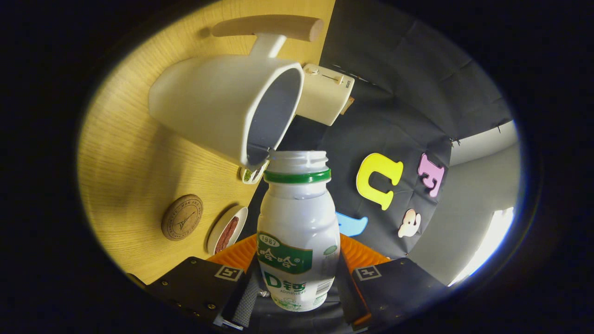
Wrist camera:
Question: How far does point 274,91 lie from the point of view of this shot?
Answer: 3.8 in.

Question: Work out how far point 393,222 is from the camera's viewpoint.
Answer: 31.4 in.

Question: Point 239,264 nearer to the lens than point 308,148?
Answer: Yes.

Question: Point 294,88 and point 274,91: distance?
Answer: 0.6 in.

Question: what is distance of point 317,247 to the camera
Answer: 3.1 in.

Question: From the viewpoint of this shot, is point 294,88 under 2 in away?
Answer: No.

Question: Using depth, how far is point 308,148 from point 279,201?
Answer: 27.3 in.

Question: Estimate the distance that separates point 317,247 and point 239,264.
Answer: 2.2 in.

